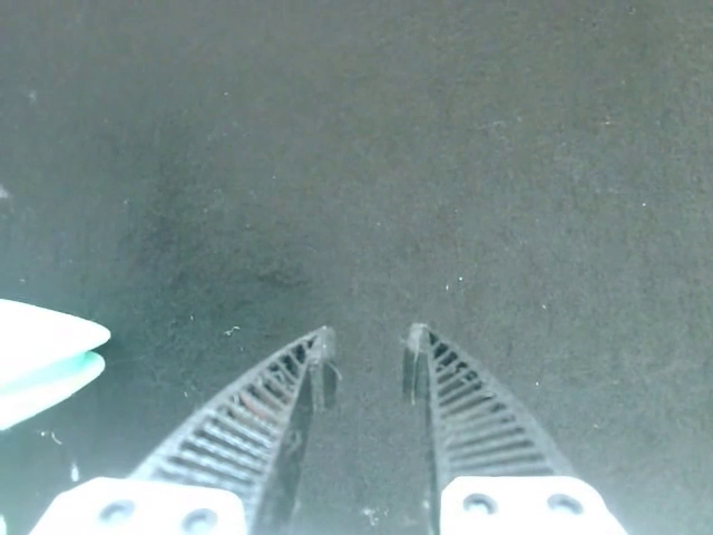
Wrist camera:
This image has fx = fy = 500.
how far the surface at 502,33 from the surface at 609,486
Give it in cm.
19.7
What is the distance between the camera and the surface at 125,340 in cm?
22.9
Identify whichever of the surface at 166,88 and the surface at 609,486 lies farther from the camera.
surface at 166,88
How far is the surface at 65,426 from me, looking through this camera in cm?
22.5
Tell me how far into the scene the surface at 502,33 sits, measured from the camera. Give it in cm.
23.4
